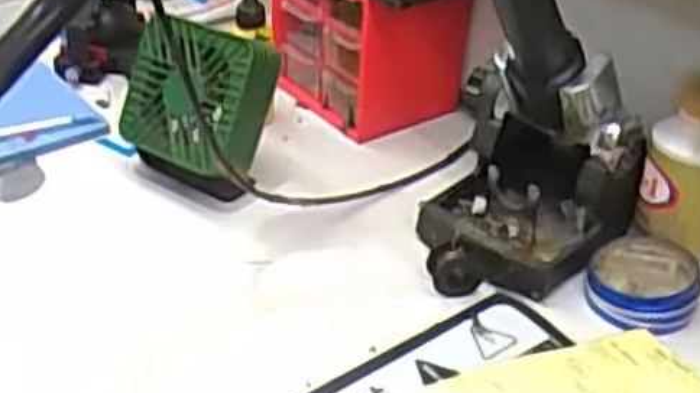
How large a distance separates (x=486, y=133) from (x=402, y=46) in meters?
0.09

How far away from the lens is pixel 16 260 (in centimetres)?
68.7

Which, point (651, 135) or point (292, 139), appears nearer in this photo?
point (651, 135)

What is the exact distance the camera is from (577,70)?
22.66 inches

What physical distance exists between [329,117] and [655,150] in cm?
25.1

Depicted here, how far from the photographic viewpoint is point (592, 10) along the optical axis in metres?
0.65

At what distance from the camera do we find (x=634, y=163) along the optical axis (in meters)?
0.63

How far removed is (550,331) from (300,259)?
15.5 cm

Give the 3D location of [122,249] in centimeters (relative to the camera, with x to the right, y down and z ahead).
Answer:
(-15.5, 3.6, 67.6)

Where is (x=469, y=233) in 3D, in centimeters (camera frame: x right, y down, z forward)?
(7.2, 2.2, 62.4)

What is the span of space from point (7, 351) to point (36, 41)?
37.6 centimetres

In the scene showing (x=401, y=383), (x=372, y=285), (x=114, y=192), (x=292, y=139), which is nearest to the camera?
(x=401, y=383)

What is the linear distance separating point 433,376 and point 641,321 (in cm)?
12.9

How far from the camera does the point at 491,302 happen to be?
1.986ft

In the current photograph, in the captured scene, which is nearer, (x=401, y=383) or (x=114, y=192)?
(x=401, y=383)

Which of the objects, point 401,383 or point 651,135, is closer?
point 401,383

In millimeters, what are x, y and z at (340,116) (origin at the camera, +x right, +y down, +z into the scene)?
(-8, -60, 753)

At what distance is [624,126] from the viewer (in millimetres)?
611

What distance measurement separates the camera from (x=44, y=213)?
67.1cm

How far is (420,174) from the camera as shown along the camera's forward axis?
70.5 centimetres

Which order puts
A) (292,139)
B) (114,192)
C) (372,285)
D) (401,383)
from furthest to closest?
(292,139), (114,192), (372,285), (401,383)

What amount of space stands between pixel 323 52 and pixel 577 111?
212 millimetres

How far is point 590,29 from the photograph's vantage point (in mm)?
660
